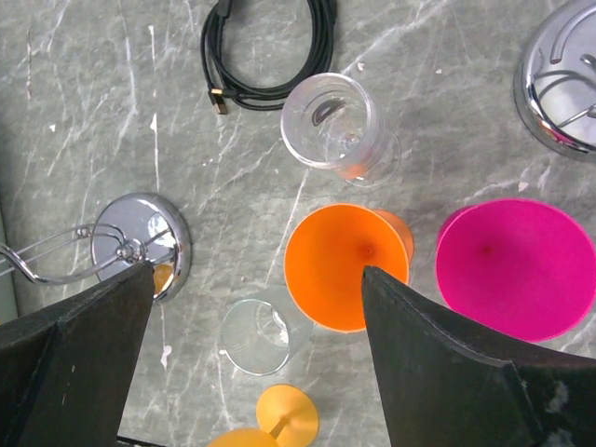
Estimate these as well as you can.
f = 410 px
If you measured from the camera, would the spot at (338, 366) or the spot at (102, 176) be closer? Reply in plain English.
Should be the spot at (338, 366).
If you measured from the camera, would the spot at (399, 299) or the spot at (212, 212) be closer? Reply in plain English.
Should be the spot at (399, 299).
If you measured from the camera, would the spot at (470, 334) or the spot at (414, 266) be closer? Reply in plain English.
Should be the spot at (470, 334).
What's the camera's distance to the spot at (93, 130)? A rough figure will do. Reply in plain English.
53 cm, roughly.
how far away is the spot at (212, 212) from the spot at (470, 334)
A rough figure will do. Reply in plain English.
roughly 42 cm
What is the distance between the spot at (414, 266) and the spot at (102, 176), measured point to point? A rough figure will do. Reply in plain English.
About 41 cm apart.
